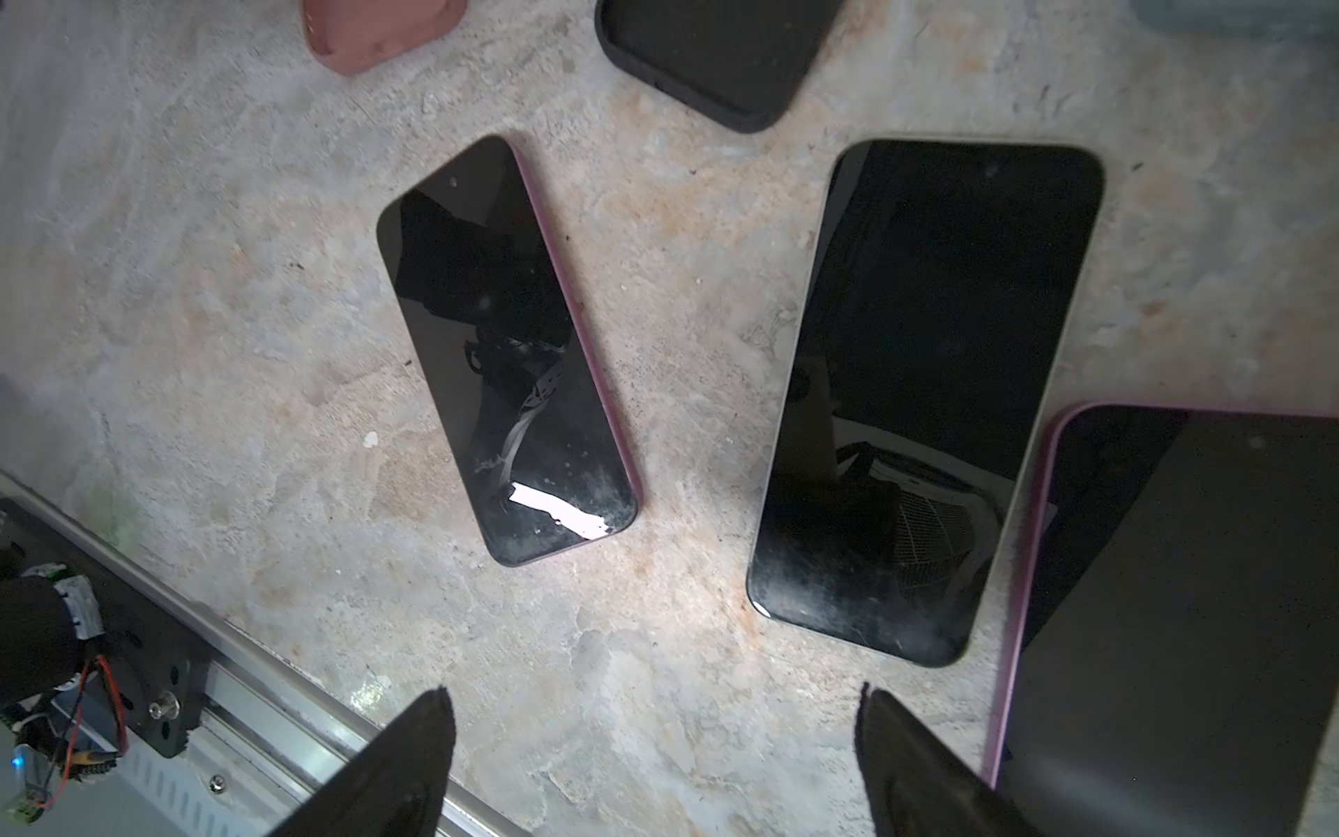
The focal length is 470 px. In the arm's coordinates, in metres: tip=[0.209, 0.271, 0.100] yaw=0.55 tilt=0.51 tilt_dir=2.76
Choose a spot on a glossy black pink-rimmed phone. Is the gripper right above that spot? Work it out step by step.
Glossy black pink-rimmed phone: at (1169, 672)
Where the gripper would land: (713, 579)
Offset right in the image ≈ 0.130 m
Offset up in the image ≈ -0.010 m
Image right, in the arm's axes = (cos(yaw), sin(yaw)) = (cos(0.55), sin(0.55)) = (0.853, 0.523)
Image up, in the arm's axes = (-sin(yaw), cos(yaw)) = (-0.523, 0.853)
Move = offset right * image right + offset up * image up = 0.130 * (0.853, 0.523) + (-0.010) * (-0.523, 0.853) = (0.116, 0.059) m
New position = tip + move = (0.209, 0.271) + (0.116, 0.059) = (0.325, 0.330) m
Distance to move = sqrt(0.116^2 + 0.059^2) = 0.130 m
Lined up (within 0.02 m)? 0.130 >= 0.02, so no
